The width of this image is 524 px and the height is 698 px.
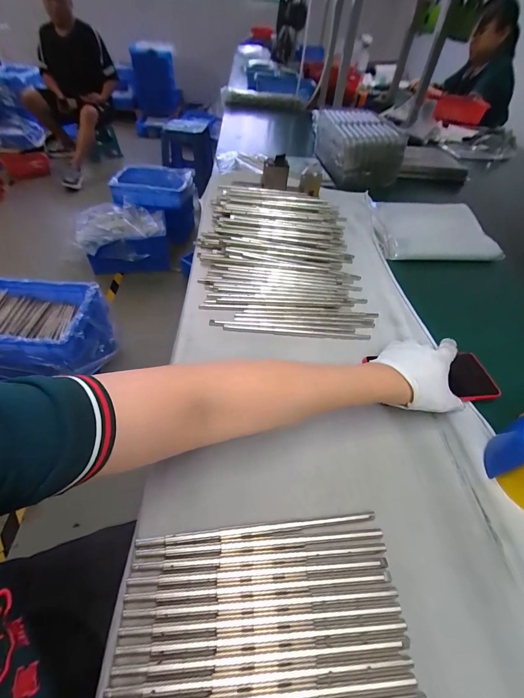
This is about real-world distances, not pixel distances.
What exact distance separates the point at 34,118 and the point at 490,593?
9.884 feet

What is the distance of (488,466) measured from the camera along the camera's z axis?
34.9 centimetres

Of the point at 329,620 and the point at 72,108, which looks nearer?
the point at 329,620

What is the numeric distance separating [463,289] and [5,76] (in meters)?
2.655

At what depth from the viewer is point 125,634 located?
9.14 inches

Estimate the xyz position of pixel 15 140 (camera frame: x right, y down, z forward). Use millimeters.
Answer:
(-1591, -1344, 2066)

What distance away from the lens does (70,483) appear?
0.692 feet

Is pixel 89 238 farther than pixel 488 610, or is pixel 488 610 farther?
pixel 89 238

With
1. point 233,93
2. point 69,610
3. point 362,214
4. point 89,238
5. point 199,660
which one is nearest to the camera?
point 199,660

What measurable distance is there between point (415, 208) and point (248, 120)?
0.942 m

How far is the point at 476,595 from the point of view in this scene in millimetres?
274

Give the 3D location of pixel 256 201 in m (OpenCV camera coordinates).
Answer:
(-0.011, -0.308, 0.668)

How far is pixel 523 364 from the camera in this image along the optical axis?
88.9cm

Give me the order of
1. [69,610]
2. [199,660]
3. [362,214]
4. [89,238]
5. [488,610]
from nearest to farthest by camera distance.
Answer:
[199,660] < [488,610] < [69,610] < [362,214] < [89,238]

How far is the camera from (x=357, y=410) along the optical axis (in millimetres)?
352

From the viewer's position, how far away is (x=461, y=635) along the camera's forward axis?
0.831ft

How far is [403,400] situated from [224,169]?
0.772 metres

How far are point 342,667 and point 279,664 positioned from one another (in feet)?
0.148

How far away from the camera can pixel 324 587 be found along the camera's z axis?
26.3 cm

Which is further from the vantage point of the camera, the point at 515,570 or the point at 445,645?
the point at 515,570

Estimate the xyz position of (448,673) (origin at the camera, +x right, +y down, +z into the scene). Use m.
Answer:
(0.138, 0.240, 0.237)

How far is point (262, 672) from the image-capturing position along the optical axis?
22.5 centimetres

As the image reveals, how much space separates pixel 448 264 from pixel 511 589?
21.73 inches
